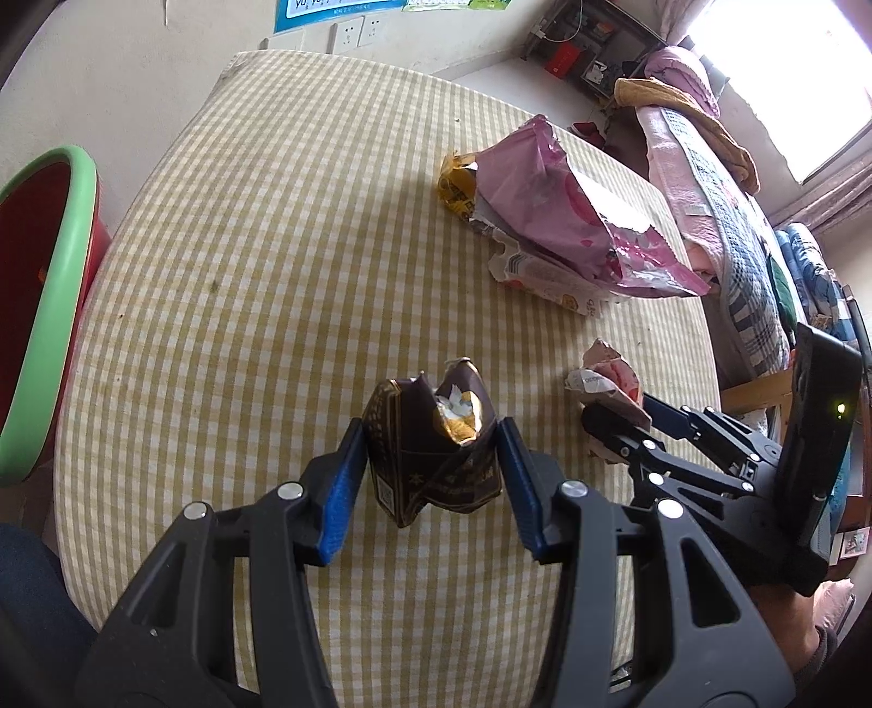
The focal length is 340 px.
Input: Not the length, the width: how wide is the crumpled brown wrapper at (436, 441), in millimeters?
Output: 44 mm
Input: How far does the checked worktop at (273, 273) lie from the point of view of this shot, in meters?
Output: 0.156 m
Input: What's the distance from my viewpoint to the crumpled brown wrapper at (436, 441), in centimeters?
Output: 9.4 cm
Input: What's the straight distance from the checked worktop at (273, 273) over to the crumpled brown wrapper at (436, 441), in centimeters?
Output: 12.2 cm
